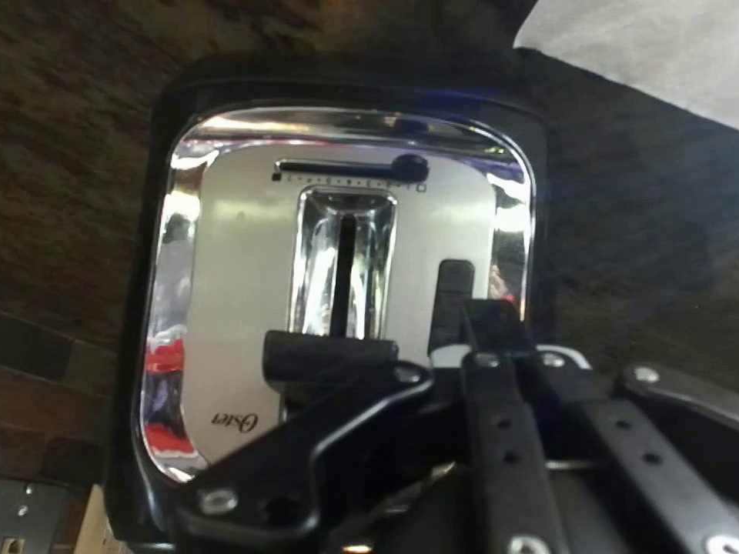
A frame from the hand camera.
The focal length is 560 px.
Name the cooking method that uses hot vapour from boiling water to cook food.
Steaming

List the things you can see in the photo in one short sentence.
An Oster appliance with a silver and black body, a black mechanical gripper, a dark surface and a pale sheet-like item in the corner.

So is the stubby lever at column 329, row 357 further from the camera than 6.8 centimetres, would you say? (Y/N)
Y

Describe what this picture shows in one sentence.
A black robotic gripper reaches over a silver and black appliance with a shiny chrome rim, resting on a dark surface.

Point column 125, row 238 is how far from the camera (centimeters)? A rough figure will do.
~39 centimetres

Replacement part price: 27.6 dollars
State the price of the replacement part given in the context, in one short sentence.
The replacement part costs 27.6 dollars.

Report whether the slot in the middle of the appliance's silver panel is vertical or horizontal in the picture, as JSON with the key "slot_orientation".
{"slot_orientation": "vertical"}

